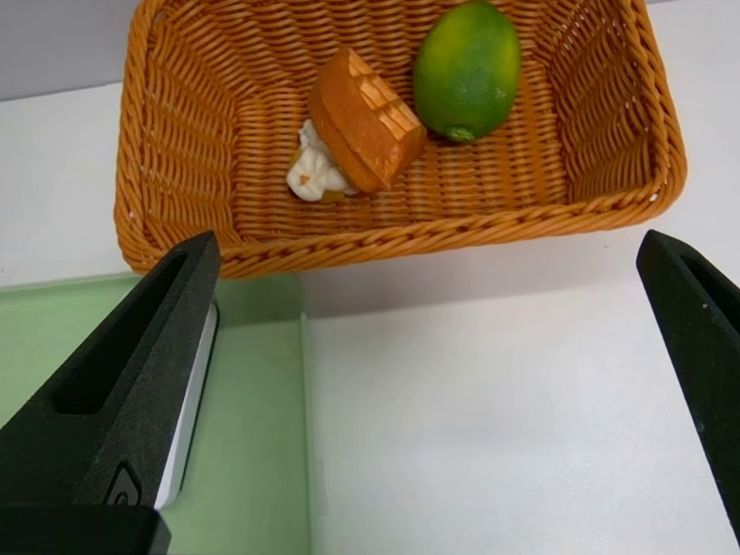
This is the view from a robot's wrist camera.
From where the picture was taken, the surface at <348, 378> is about 34.1 cm away.
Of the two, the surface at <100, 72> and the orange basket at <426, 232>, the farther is the surface at <100, 72>.
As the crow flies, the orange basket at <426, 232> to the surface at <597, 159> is 12.7 cm.
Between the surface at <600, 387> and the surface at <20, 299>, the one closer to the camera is the surface at <600, 387>.
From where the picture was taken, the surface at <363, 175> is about 29.6 cm away.
